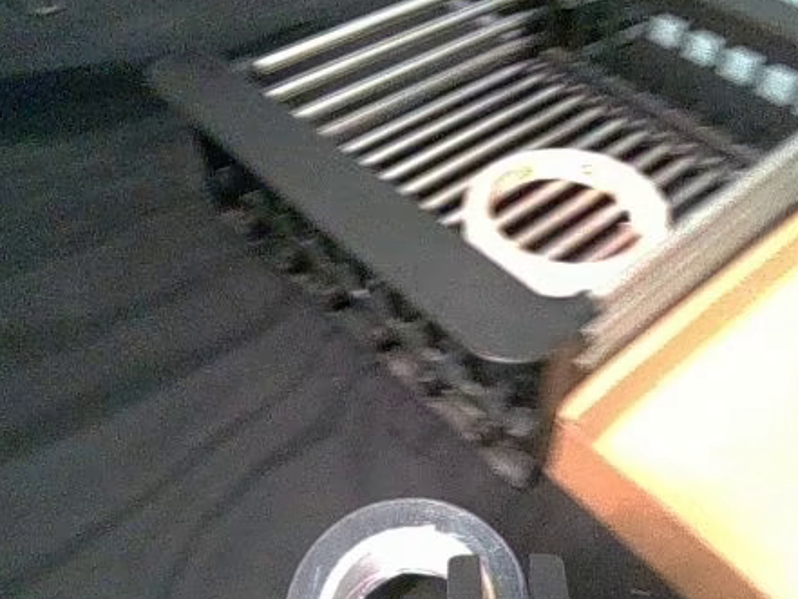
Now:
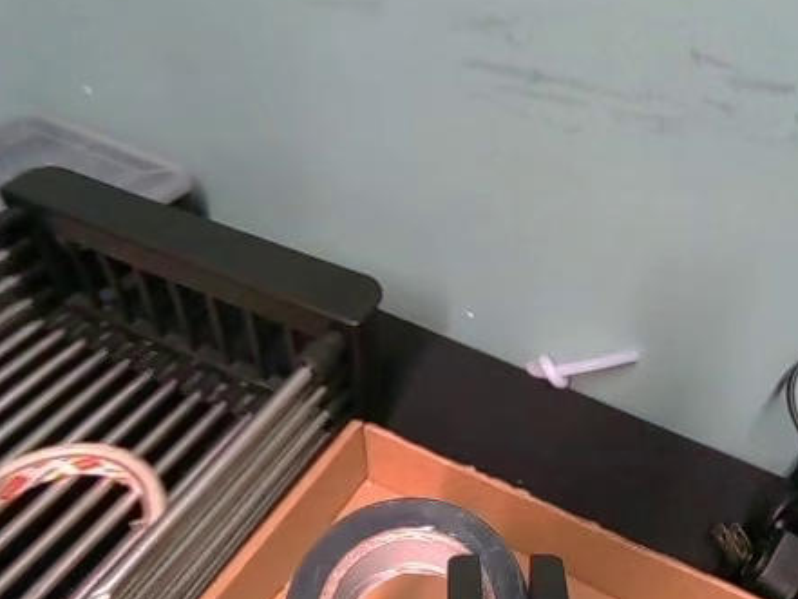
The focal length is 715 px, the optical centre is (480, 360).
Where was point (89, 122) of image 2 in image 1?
out of view
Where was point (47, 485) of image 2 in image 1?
[546, 182]
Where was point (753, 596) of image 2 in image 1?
out of view
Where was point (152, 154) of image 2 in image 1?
out of view
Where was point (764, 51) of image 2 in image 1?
out of view
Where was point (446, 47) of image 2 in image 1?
out of view
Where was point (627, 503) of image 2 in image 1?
out of view
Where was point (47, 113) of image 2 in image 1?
out of view
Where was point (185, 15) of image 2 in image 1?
out of view
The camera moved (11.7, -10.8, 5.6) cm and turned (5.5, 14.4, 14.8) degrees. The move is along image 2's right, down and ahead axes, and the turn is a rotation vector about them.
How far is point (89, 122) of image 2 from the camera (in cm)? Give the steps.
Same point in image 1: out of view, so can't triangulate
Depth by eye ≈ 48.9 cm
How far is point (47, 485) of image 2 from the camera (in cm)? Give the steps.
Same point in image 1: (546, 182)
Lens distortion: small
Corrected for the turn = (546, 182) rotated by (-5.5, -14.4, -14.8) degrees = (328, 263)
Disparity in x = 328 - 47 = 281 px
Pixels from centre = 328 - 480 = -152 px
Depth = (focal length × move right - pixels from centre × move ahead) / disparity = (715 × 11.7 - (-152) × 5.6) / 281 = (8365.5 - (-851.2)) / 281 = 9216.7 / 281 = 32.8 cm
